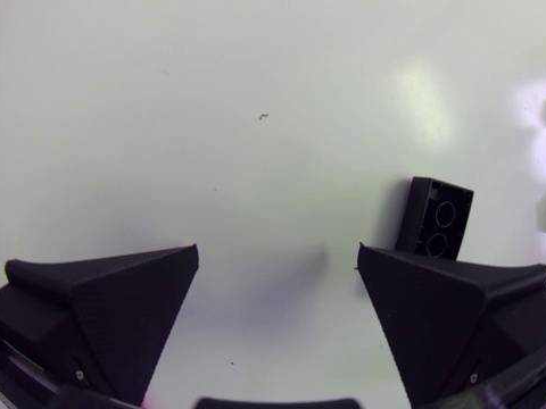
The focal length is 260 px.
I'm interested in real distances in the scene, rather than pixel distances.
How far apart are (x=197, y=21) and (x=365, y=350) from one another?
232mm

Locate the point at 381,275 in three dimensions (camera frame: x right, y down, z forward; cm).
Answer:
(4.1, 2.8, 9.1)

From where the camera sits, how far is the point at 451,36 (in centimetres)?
11.2

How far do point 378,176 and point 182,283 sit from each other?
108 millimetres

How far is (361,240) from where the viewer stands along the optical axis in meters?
0.13

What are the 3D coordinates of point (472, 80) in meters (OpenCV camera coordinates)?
(0.130, -0.077, 0.115)

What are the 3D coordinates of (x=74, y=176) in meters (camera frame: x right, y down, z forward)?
(-0.135, -0.016, 0.137)

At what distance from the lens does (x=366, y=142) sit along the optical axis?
12.6 centimetres

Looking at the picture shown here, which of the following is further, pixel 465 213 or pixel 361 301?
pixel 361 301

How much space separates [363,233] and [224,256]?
0.08 metres

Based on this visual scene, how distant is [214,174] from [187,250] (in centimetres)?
4.6

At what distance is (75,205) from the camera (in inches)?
5.51

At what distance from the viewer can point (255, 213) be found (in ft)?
0.44

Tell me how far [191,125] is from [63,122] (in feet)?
0.35

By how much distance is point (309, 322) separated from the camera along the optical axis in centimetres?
14.2

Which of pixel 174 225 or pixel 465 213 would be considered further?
pixel 174 225

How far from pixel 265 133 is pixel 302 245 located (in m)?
0.06

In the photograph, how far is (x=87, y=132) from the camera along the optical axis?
132 mm

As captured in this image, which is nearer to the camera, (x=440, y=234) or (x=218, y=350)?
(x=440, y=234)

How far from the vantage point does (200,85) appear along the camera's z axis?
126 mm

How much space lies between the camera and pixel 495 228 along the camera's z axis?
0.420ft
